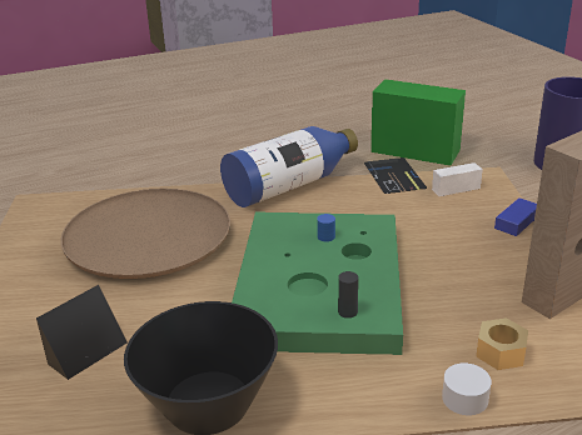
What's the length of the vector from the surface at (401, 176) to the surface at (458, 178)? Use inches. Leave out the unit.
3.0
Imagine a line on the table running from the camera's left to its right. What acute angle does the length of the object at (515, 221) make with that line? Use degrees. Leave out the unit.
48
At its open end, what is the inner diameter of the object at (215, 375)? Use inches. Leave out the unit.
4.2
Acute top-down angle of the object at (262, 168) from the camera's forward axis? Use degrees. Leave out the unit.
54
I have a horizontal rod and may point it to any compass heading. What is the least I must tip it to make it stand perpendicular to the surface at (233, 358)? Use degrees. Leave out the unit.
25
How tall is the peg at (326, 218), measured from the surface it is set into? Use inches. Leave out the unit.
0.8
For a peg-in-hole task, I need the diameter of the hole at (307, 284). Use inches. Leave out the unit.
1.5
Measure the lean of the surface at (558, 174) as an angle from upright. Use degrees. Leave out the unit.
0
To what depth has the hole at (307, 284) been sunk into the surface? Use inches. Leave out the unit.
0.3
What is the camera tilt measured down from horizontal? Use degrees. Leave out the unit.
31
